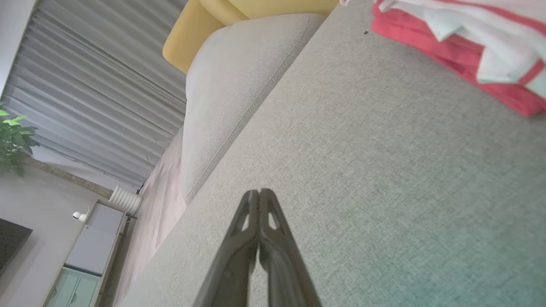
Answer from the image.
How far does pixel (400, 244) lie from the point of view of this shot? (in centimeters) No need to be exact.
Around 13 cm.
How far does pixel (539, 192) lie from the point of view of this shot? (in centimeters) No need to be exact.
Around 10 cm.
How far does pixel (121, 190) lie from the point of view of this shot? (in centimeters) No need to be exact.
Around 311 cm.
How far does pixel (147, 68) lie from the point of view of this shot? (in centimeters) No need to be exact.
Around 327 cm.
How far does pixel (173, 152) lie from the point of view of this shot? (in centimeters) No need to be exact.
Around 308 cm.
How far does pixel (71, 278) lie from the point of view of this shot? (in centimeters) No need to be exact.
Around 187 cm.
